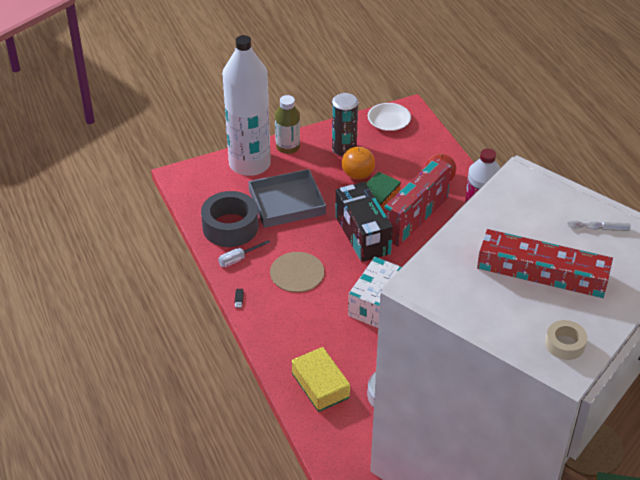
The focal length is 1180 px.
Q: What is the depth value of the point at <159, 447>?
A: 9.1ft from the camera.
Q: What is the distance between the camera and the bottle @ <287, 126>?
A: It's about 8.0ft away.
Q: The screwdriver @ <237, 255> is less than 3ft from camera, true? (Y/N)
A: N
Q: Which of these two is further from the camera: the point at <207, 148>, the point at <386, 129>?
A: The point at <207, 148>, I'd say.
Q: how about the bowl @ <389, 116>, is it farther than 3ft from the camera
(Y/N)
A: Y
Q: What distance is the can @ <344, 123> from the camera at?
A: 8.0ft.
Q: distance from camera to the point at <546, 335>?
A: About 5.1ft from the camera.
